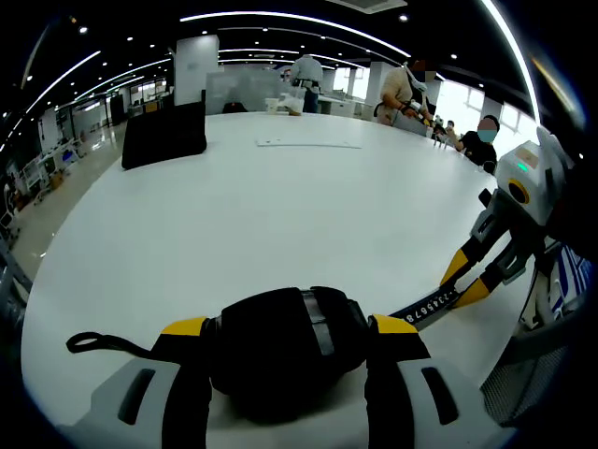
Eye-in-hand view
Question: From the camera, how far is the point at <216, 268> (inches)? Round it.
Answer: roughly 7in

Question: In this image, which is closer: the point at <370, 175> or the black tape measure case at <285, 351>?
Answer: the black tape measure case at <285, 351>

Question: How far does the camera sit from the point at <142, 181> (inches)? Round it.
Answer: roughly 12in

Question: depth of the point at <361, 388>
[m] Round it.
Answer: roughly 0.11m

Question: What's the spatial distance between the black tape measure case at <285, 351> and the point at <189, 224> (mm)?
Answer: roughly 213mm

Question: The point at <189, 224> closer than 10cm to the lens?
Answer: nope

